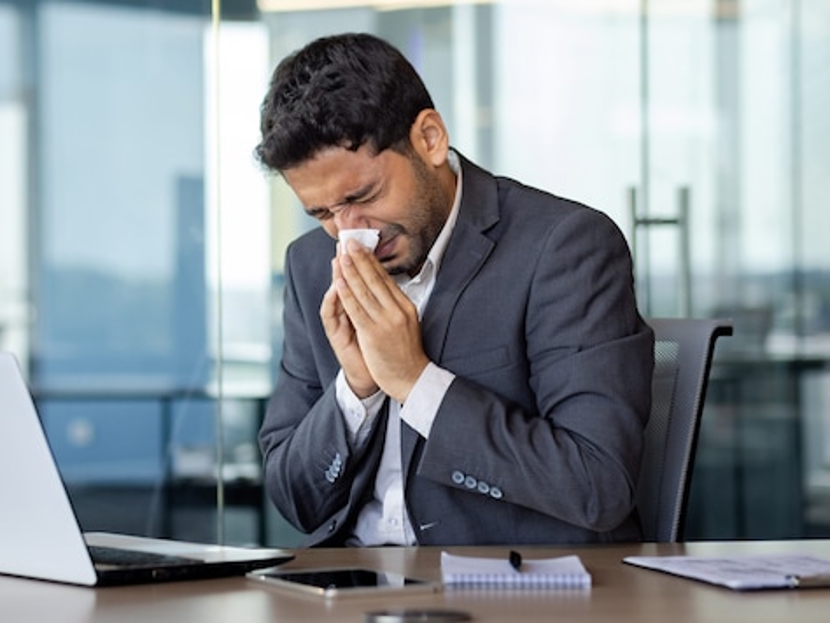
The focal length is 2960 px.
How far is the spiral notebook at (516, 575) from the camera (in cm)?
295.9
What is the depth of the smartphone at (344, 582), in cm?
295.2
